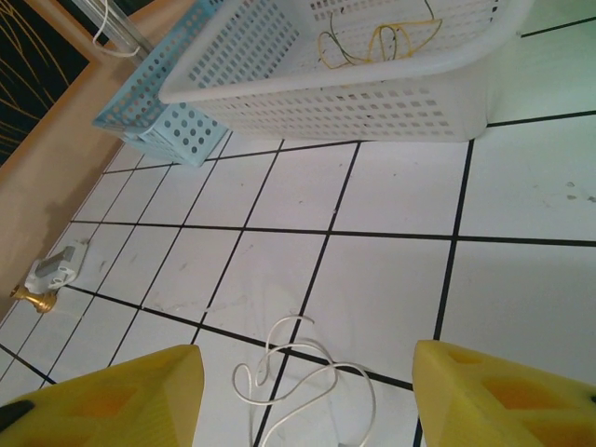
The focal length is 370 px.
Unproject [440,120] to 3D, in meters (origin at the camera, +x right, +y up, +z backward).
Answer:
(0.100, 0.075, -0.259)

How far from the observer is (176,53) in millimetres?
606

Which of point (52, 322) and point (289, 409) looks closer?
point (289, 409)

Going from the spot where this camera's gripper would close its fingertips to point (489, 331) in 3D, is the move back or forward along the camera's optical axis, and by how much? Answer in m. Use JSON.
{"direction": "forward", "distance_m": 0.113}

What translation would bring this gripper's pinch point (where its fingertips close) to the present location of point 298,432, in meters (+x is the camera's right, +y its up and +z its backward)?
(-0.002, -0.095, -0.138)

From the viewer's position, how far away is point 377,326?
24.2cm

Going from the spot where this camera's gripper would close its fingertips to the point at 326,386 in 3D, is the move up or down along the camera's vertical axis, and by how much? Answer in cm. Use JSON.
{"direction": "down", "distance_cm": 6.9}

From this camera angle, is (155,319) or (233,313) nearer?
(233,313)

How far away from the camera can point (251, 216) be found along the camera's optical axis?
370mm

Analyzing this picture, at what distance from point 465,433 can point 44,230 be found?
2.468 feet

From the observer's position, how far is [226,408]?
0.267 m

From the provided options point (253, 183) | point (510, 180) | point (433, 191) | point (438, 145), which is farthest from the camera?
point (253, 183)

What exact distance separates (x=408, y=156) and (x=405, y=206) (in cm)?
5.0

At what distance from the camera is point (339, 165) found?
1.127 feet

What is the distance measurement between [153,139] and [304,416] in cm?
35.5

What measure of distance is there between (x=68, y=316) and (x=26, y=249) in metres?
0.262

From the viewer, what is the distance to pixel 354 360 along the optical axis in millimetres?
238

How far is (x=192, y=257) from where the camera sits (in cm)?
38.5

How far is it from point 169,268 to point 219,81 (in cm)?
22.5

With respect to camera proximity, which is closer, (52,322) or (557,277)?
(557,277)

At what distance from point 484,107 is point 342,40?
0.266 m

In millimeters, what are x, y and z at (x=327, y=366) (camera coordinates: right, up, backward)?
(20, -92, -244)

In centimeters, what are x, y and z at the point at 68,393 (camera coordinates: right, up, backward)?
(-4.2, -3.1, -6.7)

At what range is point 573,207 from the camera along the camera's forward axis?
0.218 metres

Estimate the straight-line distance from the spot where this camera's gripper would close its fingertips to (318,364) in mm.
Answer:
167

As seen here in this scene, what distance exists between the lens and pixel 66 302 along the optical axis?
0.473 m

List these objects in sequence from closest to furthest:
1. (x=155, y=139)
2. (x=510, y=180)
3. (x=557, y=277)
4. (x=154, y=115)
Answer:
(x=557, y=277), (x=510, y=180), (x=155, y=139), (x=154, y=115)
